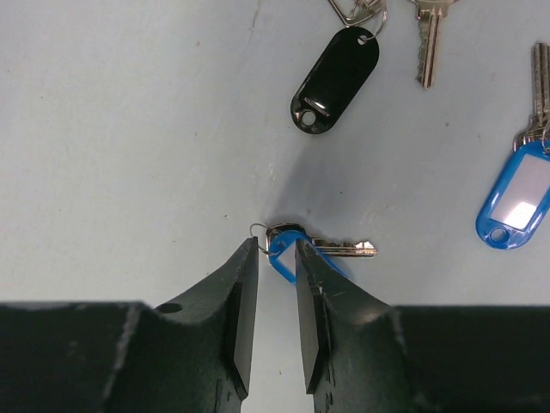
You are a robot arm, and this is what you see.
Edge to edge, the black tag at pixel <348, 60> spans 2 cm.
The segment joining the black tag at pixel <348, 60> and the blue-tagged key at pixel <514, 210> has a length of 10 cm.
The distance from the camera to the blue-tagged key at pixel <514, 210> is 14 cm.
